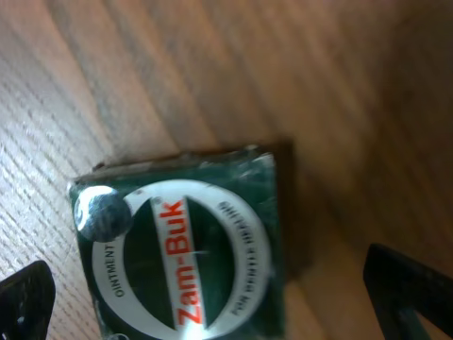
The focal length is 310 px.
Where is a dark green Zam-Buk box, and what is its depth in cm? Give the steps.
Position in the image: (177, 221)
Endpoints: (81, 258), (279, 242)
Apparent size = √((279 − 81)² + (258 − 242)²) = 199 px
True size ≈ 6.2 cm
Depth = focal length × true size / apparent size = 310 × 6.2 / 199 = 9.7 cm
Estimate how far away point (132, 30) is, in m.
0.105
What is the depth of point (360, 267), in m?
0.122
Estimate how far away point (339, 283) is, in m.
0.123
